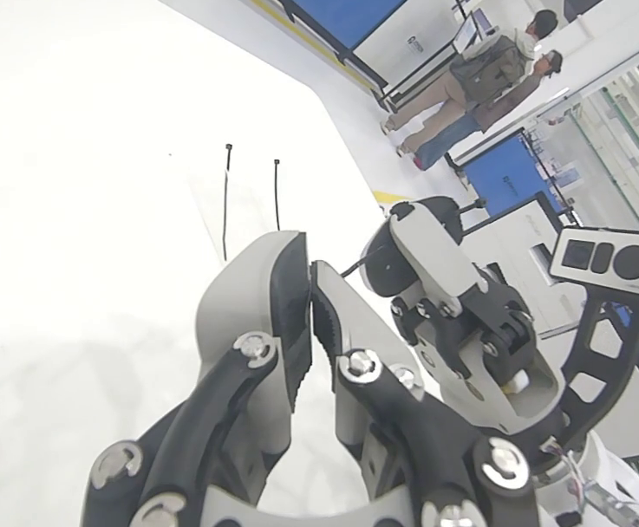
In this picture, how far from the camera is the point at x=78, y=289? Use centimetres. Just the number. 21.3
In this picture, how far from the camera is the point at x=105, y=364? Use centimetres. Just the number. 21.2
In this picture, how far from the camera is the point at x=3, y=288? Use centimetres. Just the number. 18.2
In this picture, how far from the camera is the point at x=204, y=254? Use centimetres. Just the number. 30.3
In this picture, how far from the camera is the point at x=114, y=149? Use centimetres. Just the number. 26.6
